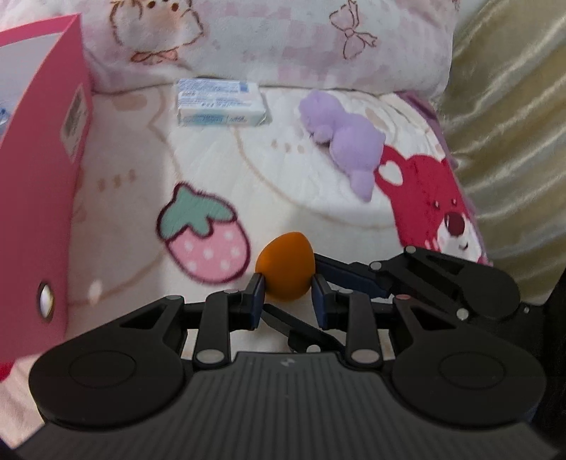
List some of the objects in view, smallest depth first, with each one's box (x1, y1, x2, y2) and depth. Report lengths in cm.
- small white box: [177, 79, 266, 126], 20.2 cm
- purple plush toy: [299, 91, 386, 202], 23.6 cm
- white pink pillow: [0, 0, 457, 96], 25.7 cm

